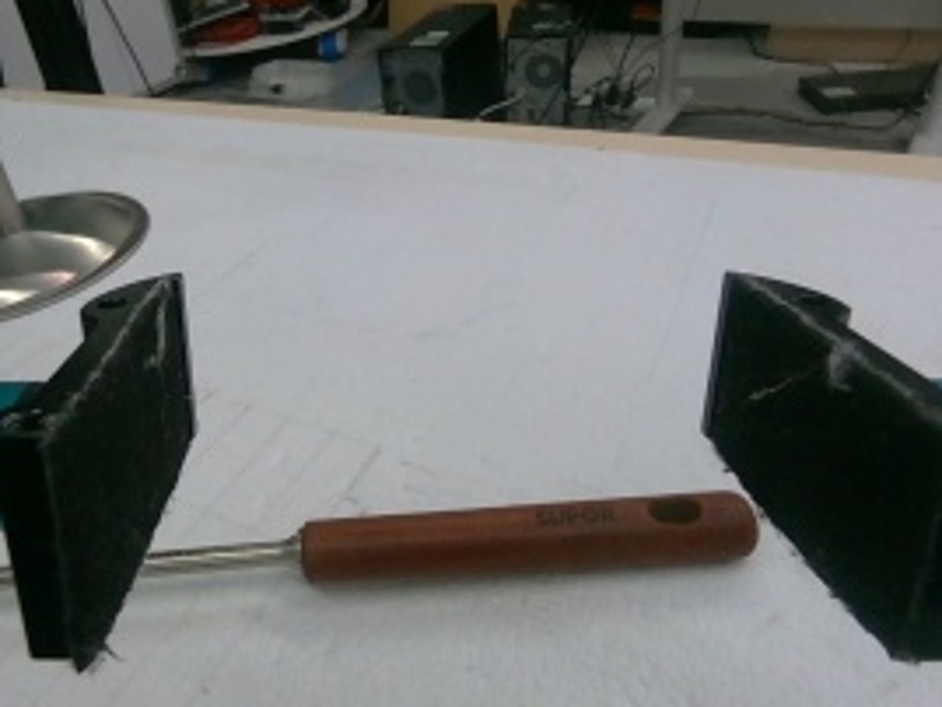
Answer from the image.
Q: what is distance of the wooden handle near [527, 537] to the camera
Roughly is fine.
A: ~20 centimeters.
Q: Grasp planning: width of the wooden handle near [527, 537]? Roughly is fine.
A: ~2 centimeters.
Q: What is the real-world size of the wooden handle near [527, 537] at its longest? Roughly is fine.
A: ~12 centimeters.
